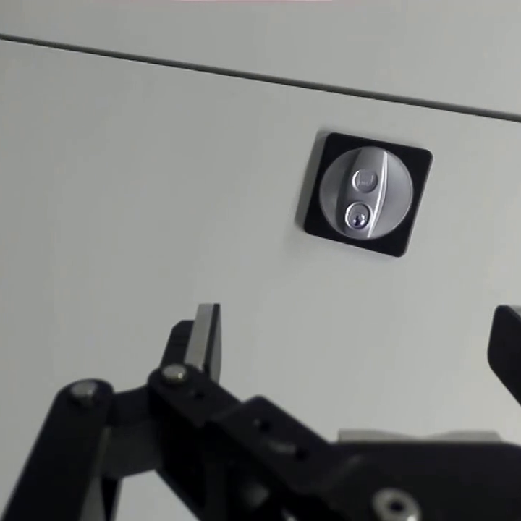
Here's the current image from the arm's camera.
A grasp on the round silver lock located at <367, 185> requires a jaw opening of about 0.075 metres.
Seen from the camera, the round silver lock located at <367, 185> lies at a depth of 0.391 metres.
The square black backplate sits 0.397 metres from the camera.
